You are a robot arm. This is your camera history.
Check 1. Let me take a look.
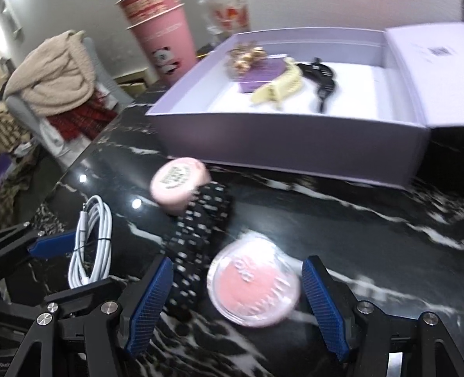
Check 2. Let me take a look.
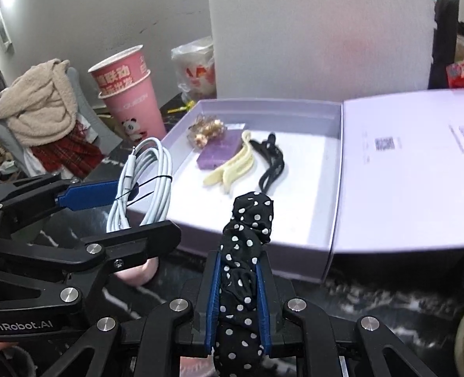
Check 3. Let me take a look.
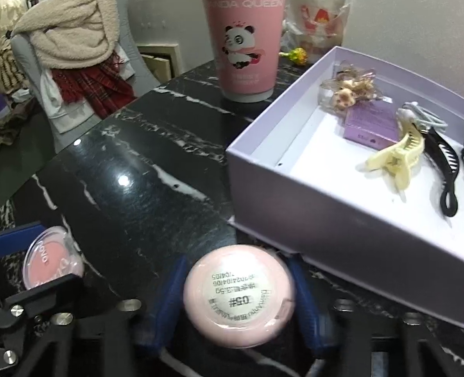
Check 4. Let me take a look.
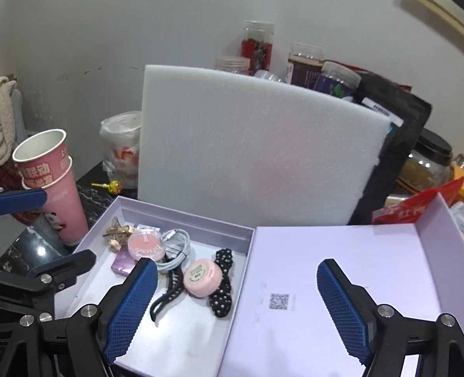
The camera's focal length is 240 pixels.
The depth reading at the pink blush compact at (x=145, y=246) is 11.5 inches.
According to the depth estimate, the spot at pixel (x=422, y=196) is 8.8 inches from the camera.
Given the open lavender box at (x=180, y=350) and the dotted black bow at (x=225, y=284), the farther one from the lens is the dotted black bow.
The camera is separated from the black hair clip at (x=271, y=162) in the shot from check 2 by 11.2 inches.
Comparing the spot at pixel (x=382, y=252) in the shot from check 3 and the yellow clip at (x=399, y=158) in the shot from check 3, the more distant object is the yellow clip at (x=399, y=158) in the shot from check 3.
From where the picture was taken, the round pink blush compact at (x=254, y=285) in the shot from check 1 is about 5.1 inches away.
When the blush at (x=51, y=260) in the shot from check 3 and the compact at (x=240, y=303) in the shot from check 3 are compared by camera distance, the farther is the blush.
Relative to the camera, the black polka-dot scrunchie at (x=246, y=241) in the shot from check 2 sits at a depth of 4.4 inches.
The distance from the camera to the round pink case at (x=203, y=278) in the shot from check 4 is 10.8 inches.
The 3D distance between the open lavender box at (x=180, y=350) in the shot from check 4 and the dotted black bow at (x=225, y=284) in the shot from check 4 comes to 4.1 inches.
